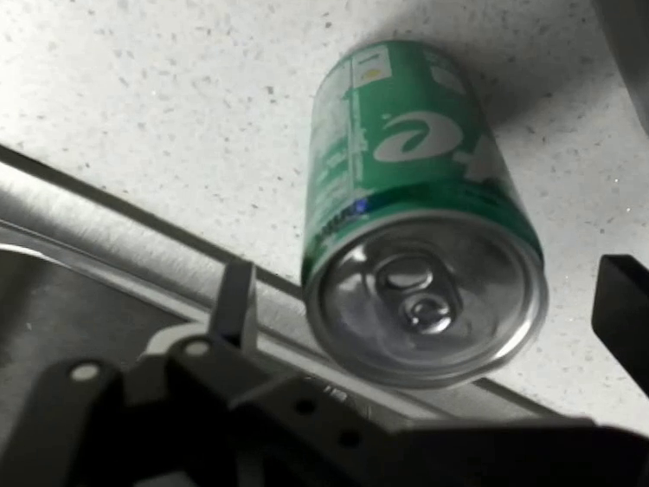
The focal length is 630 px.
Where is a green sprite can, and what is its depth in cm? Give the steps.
Location: (422, 265)
Opposite edges: (305, 230), (517, 198)
Apparent span = √((517 − 305)² + (230 − 198)²) = 214 px
Actual span ≈ 4.8 cm
Depth = focal length × actual span ÷ apparent span = 630 × 4.8 ÷ 214 = 14.1 cm
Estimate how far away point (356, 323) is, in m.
0.145
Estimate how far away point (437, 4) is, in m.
0.207
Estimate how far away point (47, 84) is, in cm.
22.7
